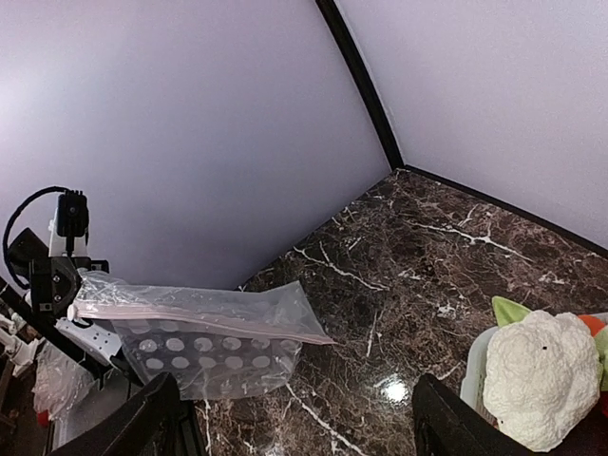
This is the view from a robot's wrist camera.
Give me the depth of point x=185, y=34. (Unit: centimeters) Round it. Return JSON.
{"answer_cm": 55}
Give me the depth of point x=119, y=127. (Unit: centimeters) Round it. Return JSON.
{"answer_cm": 57}
Give me the depth of point x=539, y=272. (Unit: centimeters) Round it. Return JSON.
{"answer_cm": 41}
Give me the depth of point x=495, y=202. (Unit: centimeters) Round it. Return JSON.
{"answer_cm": 56}
Give me the depth of point x=522, y=81. (Unit: centimeters) Round it. Return JSON.
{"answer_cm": 37}
Give me the depth of point x=23, y=313. (Unit: centimeters) Round it. Return JSON.
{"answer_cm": 58}
So how far away from us is point x=200, y=95 in this picture? (Unit: centimeters) Round it. Return JSON.
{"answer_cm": 62}
